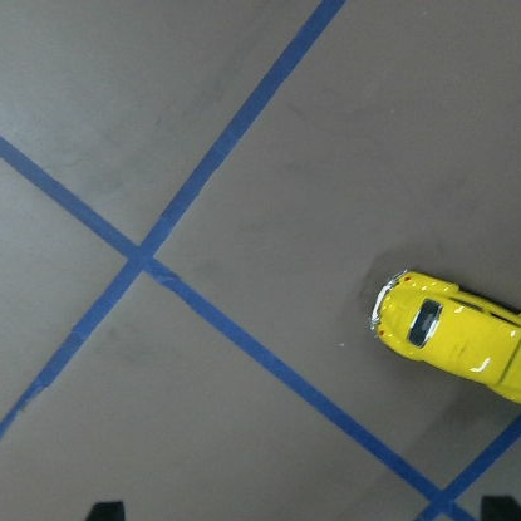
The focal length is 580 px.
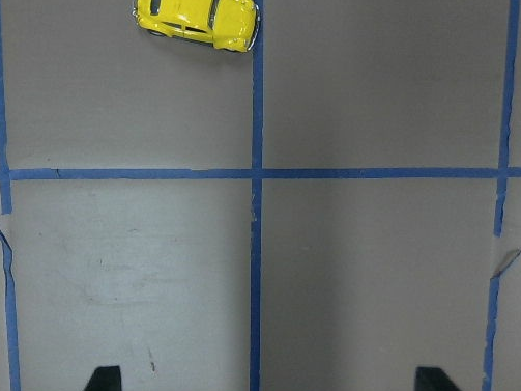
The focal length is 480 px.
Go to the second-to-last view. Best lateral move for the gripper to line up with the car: right.
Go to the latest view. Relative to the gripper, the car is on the left.
